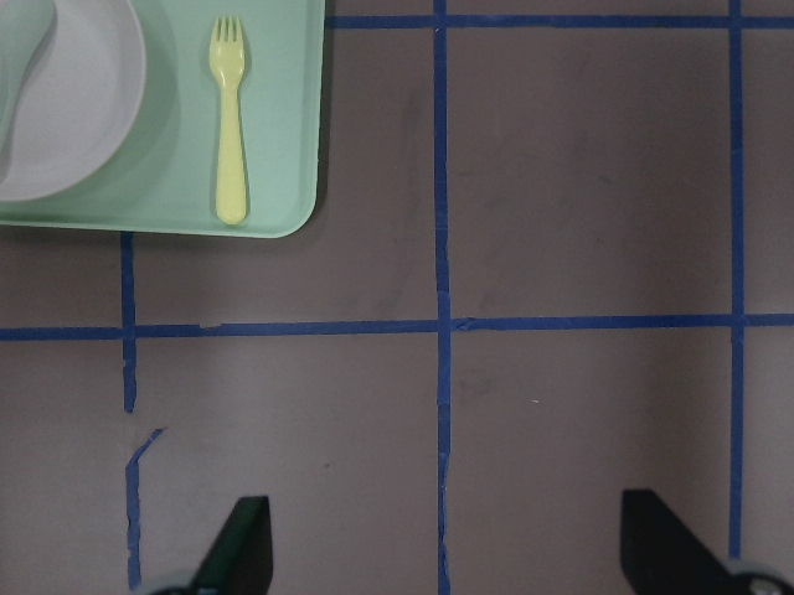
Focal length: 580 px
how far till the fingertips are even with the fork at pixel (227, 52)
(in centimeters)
I'd say 29.4 centimeters.

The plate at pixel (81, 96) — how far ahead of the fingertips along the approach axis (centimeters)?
29.2 centimeters more.

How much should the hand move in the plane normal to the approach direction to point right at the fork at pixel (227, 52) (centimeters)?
Move the gripper 14.4 centimeters left and 21.4 centimeters up.

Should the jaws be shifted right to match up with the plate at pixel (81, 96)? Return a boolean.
False

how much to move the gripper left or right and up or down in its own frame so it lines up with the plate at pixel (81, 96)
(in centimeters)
It's 25.6 centimeters left and 18.2 centimeters up.

